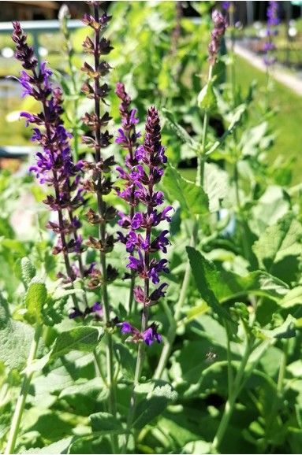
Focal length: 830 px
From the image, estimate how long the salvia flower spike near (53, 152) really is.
Approx. 184 mm
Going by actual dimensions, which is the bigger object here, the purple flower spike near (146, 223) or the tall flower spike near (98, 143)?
The tall flower spike
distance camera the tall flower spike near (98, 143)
Approx. 525 mm
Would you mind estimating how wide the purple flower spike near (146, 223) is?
Approx. 30 mm
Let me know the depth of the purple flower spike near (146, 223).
Approx. 489 mm
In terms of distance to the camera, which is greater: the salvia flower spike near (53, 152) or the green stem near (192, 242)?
The green stem
